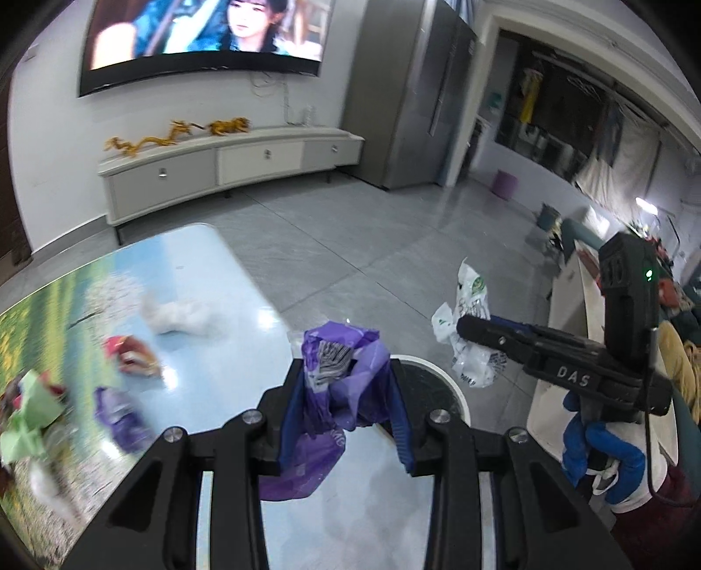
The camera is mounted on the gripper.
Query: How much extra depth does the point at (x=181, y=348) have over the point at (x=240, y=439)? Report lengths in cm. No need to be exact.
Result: Approx. 16 cm.
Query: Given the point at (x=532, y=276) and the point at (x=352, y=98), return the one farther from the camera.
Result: The point at (x=352, y=98).
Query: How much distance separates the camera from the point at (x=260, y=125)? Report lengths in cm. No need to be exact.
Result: Approx. 146 cm.
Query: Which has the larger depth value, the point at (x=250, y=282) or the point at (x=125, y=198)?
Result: The point at (x=125, y=198).
